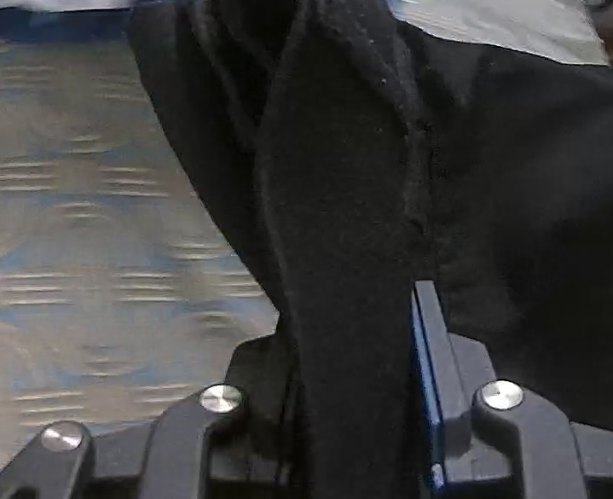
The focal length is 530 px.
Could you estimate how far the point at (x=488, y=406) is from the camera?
3.0 inches from the camera.

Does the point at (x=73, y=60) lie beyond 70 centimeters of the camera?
No

